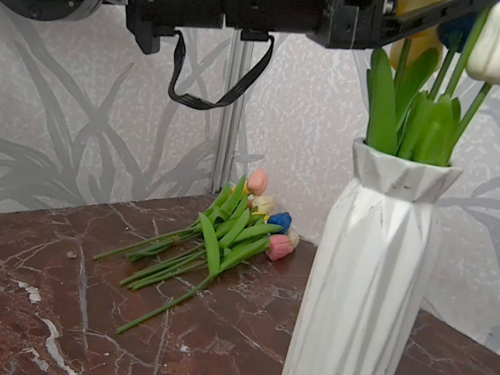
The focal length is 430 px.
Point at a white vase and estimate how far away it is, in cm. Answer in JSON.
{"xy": [376, 254], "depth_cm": 28.5}
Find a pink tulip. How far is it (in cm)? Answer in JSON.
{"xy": [257, 182], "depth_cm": 76.1}
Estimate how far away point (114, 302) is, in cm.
50.1
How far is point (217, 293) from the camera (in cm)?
55.6
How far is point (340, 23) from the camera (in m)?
0.211
